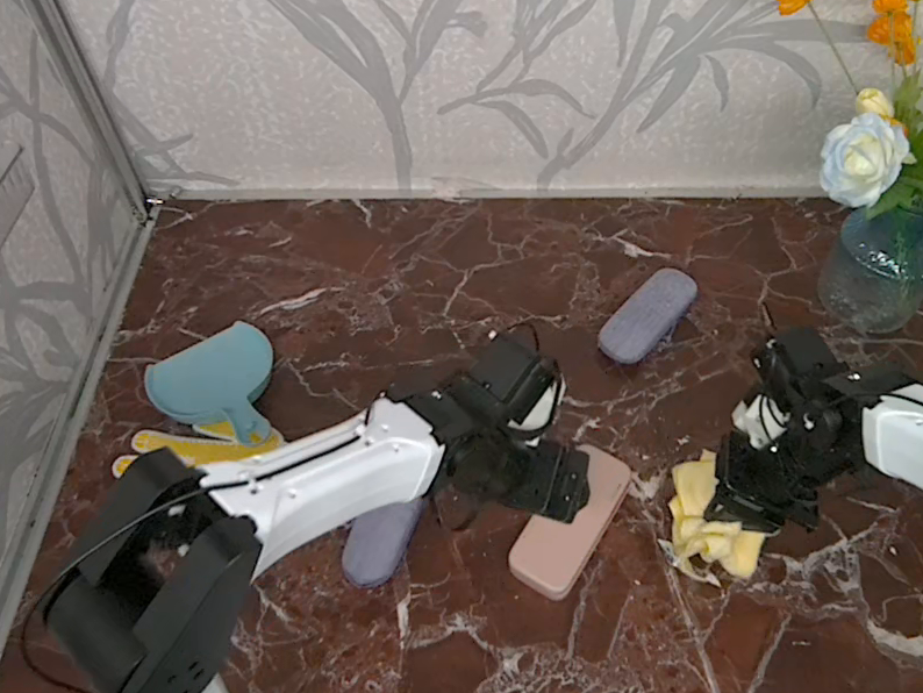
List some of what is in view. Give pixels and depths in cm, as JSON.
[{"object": "pink eyeglass case", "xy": [551, 554], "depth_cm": 87.8}, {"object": "blue-grey fabric eyeglass case", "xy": [377, 541], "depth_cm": 87.7}, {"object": "yellow microfiber cloth", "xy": [698, 540], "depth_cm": 81.6}, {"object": "glass flower vase", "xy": [880, 265], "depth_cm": 100.8}, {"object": "yellow white work glove", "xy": [213, 441], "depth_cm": 97.9}]
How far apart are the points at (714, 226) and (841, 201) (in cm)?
37.7
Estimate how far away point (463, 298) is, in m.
1.124
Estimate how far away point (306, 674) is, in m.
0.826
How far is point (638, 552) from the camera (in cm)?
90.2
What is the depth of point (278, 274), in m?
1.150
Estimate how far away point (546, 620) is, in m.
0.863
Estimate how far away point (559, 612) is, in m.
0.865
